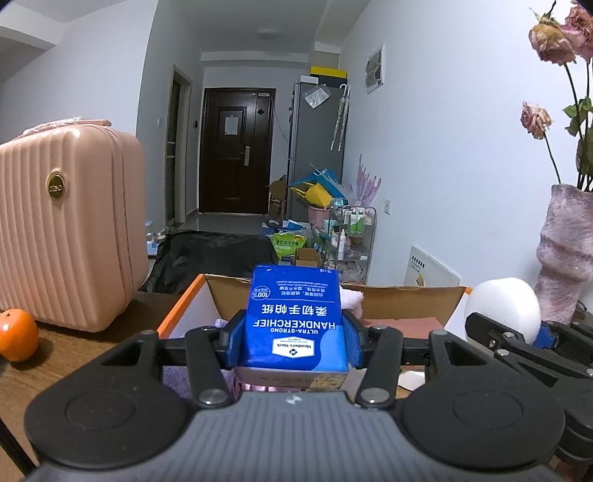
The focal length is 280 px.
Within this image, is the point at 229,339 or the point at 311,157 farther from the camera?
the point at 311,157

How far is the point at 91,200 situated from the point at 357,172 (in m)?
2.302

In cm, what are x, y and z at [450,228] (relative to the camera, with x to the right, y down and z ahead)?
(64.9, -8.0, 103.0)

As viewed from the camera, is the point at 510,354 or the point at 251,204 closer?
the point at 510,354

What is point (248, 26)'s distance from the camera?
2.668 m

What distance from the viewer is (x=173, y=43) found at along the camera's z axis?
231.0 centimetres

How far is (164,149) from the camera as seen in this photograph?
2850mm

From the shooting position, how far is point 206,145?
13.719 feet

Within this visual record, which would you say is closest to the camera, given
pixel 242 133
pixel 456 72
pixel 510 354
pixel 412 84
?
pixel 510 354

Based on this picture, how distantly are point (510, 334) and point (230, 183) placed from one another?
4.608 metres

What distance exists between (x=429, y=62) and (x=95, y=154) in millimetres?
1480

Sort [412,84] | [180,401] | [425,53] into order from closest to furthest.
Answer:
[180,401] → [425,53] → [412,84]

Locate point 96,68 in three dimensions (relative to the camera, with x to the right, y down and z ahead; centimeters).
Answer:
(-193.4, -173.8, 173.1)

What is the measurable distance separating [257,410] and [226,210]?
185.51 inches

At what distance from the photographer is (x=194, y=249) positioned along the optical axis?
3.480 ft

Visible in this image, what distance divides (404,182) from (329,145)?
1.450 metres

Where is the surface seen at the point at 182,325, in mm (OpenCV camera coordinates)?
(-97, 67, 219)

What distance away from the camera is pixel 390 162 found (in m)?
1.631

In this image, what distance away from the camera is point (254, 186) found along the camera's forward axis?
449.0 centimetres

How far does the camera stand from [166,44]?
84.97 inches

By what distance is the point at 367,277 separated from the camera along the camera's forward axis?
1979mm

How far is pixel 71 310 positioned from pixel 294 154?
8.788 ft

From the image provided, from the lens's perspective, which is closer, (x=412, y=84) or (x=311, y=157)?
(x=412, y=84)
